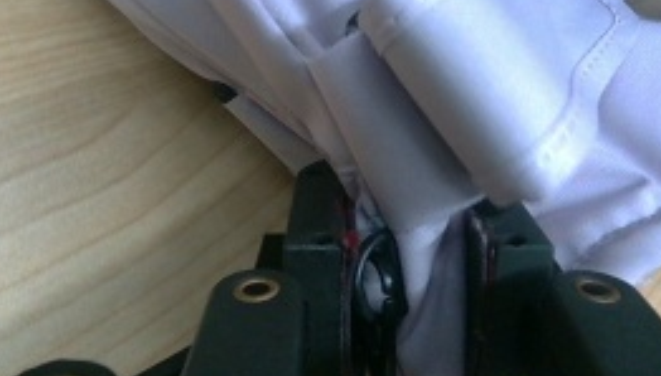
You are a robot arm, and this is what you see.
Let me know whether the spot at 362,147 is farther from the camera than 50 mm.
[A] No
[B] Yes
B
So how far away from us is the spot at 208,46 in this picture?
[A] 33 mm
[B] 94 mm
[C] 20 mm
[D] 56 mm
B
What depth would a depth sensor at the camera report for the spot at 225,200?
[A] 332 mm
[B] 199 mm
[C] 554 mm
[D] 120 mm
D
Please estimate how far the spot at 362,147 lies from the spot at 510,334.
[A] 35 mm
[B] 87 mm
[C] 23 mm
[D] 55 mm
A
